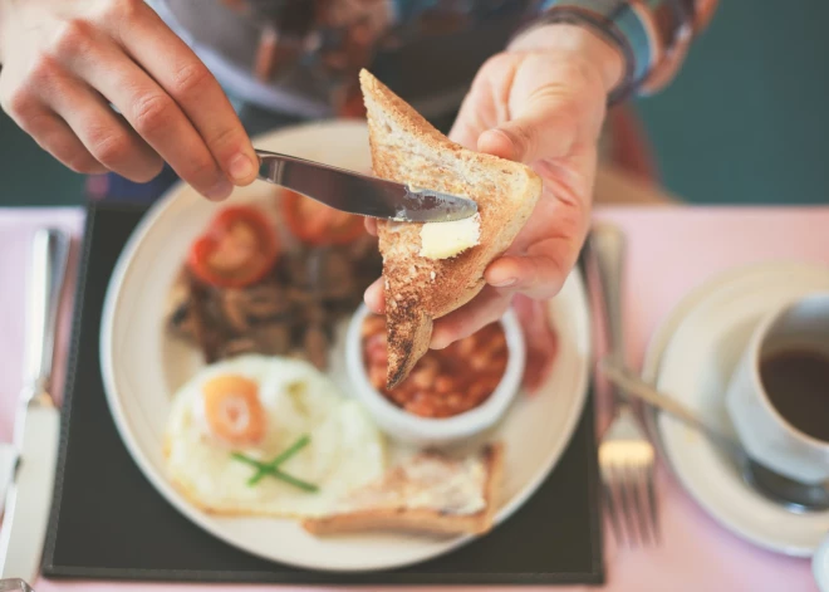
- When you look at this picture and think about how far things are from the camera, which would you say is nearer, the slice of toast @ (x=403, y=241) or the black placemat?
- the slice of toast
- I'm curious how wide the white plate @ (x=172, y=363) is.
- about 25.8 cm
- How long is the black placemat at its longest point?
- about 28.7 cm
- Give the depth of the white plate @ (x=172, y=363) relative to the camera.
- about 60.6 cm
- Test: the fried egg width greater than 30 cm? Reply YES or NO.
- NO
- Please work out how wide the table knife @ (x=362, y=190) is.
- about 1.7 cm
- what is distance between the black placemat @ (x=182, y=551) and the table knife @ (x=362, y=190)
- about 21.9 cm
